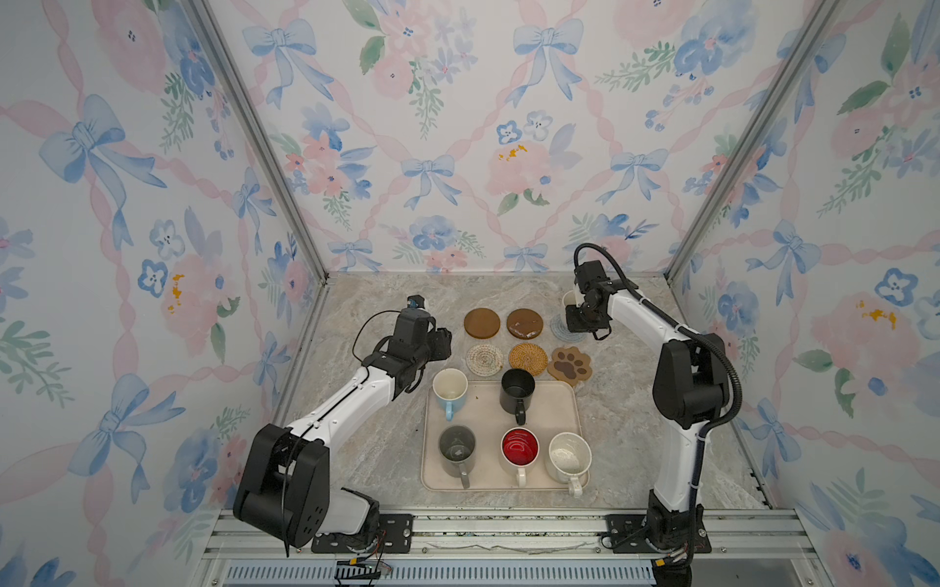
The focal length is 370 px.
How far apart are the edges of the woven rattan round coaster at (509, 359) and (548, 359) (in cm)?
10.9
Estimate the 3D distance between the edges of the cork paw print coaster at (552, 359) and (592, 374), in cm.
11.2
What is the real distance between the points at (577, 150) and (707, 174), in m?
0.37
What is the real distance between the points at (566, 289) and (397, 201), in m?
0.59
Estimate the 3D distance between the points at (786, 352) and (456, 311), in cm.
81.8
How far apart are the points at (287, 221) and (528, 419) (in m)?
0.87
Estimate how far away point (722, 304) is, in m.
1.02
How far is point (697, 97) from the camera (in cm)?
84.4
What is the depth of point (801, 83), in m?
0.78
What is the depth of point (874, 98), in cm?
63.1
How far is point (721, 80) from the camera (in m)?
0.81
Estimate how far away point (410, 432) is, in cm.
89.2
